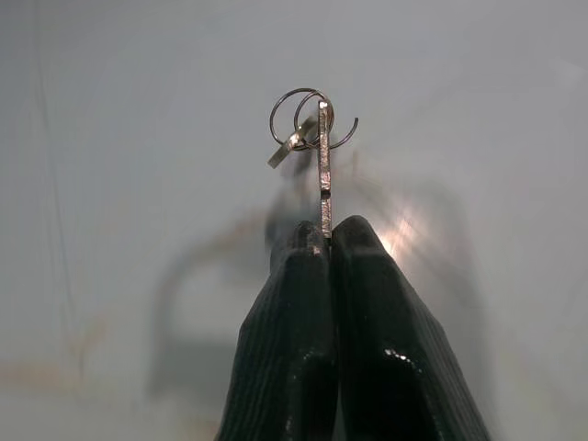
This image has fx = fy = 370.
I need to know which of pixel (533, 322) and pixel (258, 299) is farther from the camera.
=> Pixel (533, 322)
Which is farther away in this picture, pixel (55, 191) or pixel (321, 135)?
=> Pixel (55, 191)
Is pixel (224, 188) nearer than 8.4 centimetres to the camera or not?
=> No
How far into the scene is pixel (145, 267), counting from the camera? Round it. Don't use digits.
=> Twelve centimetres
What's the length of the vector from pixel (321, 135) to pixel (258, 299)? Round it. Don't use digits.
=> Seven centimetres
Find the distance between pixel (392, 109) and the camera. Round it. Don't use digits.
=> Fourteen centimetres
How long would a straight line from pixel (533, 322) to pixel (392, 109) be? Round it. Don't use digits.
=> Eight centimetres
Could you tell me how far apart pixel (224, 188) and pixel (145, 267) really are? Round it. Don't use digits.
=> Four centimetres
